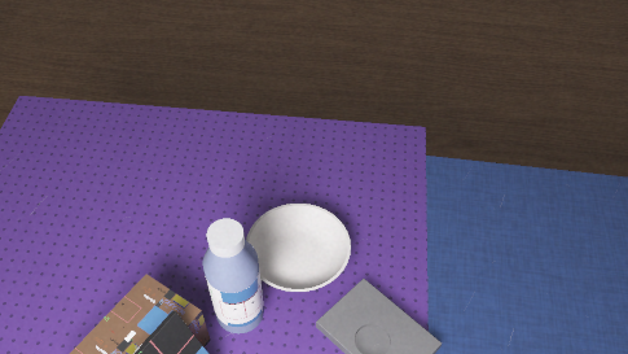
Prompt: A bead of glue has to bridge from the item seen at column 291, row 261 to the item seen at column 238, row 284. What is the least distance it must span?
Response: approx. 0.8 centimeters

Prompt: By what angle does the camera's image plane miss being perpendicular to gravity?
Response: approx. 40°

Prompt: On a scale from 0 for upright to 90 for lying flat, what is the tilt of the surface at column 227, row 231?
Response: approx. 90°

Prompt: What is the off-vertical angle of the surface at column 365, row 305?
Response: approx. 90°

